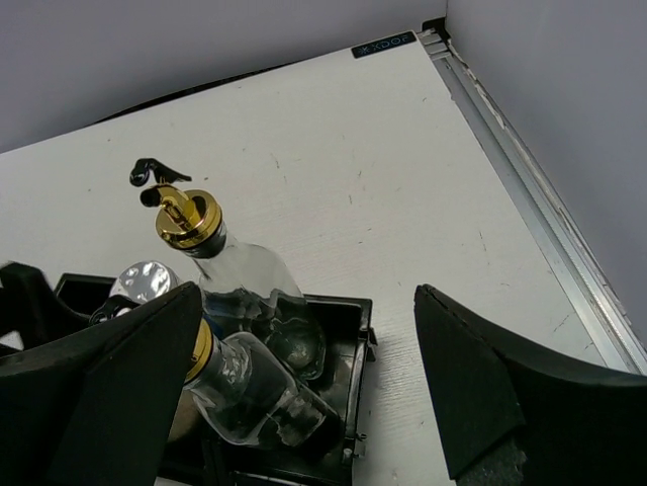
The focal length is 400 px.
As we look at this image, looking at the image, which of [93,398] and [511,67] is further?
[511,67]

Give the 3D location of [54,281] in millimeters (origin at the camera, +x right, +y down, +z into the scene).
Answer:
(-382, 47, 555)

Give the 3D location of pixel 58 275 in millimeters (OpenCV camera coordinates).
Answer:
(-379, 38, 560)

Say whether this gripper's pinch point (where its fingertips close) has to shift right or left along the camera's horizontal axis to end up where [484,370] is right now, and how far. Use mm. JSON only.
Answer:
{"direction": "right", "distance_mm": 41}

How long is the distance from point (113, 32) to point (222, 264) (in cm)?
60.8

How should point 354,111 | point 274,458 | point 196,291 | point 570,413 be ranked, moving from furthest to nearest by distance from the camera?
point 354,111 > point 274,458 > point 196,291 > point 570,413

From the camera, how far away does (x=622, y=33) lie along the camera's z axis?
0.348 m

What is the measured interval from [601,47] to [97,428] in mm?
487

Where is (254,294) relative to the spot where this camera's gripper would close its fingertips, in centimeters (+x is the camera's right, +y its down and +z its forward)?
(-3.9, 1.2, 10.7)

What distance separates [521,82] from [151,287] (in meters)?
0.519

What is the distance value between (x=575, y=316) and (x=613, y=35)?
265mm

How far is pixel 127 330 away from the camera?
0.312 ft

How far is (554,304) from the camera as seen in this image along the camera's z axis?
405mm

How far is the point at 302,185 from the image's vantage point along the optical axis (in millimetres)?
554

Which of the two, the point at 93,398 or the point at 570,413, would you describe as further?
the point at 93,398

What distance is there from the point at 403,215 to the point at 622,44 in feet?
0.861

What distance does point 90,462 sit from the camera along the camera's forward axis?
8.0 centimetres

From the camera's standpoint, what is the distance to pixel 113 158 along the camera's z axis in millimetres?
668

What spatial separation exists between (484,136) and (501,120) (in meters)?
0.056

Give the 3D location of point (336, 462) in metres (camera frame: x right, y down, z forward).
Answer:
(0.011, 0.198, 0.367)

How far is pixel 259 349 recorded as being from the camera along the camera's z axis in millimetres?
234

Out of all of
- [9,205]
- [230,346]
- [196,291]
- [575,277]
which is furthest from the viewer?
[9,205]

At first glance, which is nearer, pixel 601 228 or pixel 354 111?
pixel 601 228

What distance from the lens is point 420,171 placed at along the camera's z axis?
0.527 m

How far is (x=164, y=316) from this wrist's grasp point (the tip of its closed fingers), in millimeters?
53

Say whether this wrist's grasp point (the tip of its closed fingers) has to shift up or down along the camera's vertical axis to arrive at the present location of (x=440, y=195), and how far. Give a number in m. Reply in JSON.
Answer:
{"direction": "up", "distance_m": 0.084}

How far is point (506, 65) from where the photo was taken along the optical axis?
545mm
